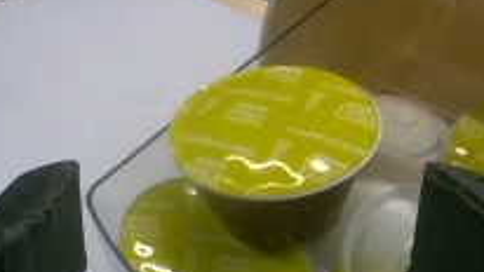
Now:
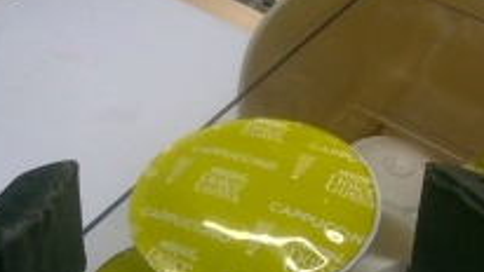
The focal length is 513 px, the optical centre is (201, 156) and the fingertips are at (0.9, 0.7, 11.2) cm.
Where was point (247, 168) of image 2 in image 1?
[268, 102]
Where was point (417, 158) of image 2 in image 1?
[420, 112]
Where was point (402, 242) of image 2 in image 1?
[404, 175]
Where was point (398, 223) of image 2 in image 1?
[400, 162]
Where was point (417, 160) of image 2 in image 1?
[419, 114]
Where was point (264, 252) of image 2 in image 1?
[282, 162]
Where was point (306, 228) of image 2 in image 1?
[318, 144]
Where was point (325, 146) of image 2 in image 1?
[335, 85]
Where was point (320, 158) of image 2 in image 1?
[330, 94]
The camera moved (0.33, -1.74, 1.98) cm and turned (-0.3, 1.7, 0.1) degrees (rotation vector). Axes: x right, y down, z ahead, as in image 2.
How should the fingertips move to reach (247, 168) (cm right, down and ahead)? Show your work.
Match in image 1: (268, 102)
Lens distortion: small
With the camera's turn undone = (268, 102) rotated by (0.3, -1.7, -0.1) degrees = (253, 99)
Parallax in y = 99 - 168 = -69 px
Pixels from centre = 99 - 156 = -57 px
Depth = (focal length × move down - pixels from centre × move ahead) / parallax = (513 × (-1.74) - (-57) × 1.98) / (-69) = (-892.62 - (-112.86)) / (-69) = -779.76 / (-69) = 11.3 cm
Right of the camera = (x - centre x) × depth / focal length = (247 - 201) × 11.3 / 513 = 1.0 cm
Down from the camera = (y - centre y) × depth / focal length = (168 - 156) × 11.3 / 513 = 0.3 cm
From the fingertips = (right, down, depth) - fingertips = (1.0, 0.3, 11.3) - (0.9, 0.7, 11.2) = (0.1, -0.4, 0.1) cm
Is that point where the fingertips would close? yes
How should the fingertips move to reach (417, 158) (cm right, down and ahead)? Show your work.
Match in image 1: (420, 112)
Lens distortion: small
With the camera's turn undone = (420, 112) rotated by (0.3, -1.7, -0.1) degrees = (402, 109)
Parallax in y = 109 - 158 = -49 px
Pixels from centre = 109 - 156 = -47 px
Depth = (focal length × move down - pixels from centre × move ahead) / parallax = (513 × (-1.74) - (-47) × 1.98) / (-49) = (-892.62 - (-93.06)) / (-49) = -799.56 / (-49) = 16.3 cm
Right of the camera = (x - centre x) × depth / focal length = (417 - 201) × 16.3 / 513 = 6.9 cm
Down from the camera = (y - centre y) × depth / focal length = (158 - 156) × 16.3 / 513 = 0.1 cm
From the fingertips = (right, down, depth) - fingertips = (6.9, 0.1, 16.3) - (0.9, 0.7, 11.2) = (6.0, -0.6, 5.1) cm
Is that point where the fingertips would close? no
